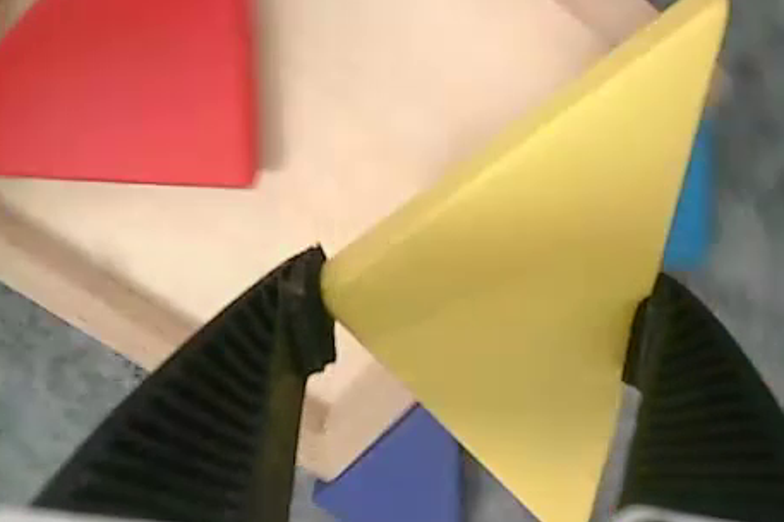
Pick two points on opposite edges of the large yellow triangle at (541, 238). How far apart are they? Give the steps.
Real size ≈ 4.0 cm
Opposite edges: (409, 201), (660, 272)
Size in the image = √((660 − 409)² + (272 − 201)²) = 261 px
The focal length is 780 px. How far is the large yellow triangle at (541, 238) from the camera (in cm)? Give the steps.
Distance = focal length × real size ÷ size in the image = 780 × 4.0 ÷ 261 = 12.0 cm
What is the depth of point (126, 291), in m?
0.16
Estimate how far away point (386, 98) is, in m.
0.14
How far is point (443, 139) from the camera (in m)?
0.15
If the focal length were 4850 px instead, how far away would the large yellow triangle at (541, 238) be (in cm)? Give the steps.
Distance = focal length × real size ÷ size in the image = 4850 × 4.0 ÷ 261 = 74.3 cm
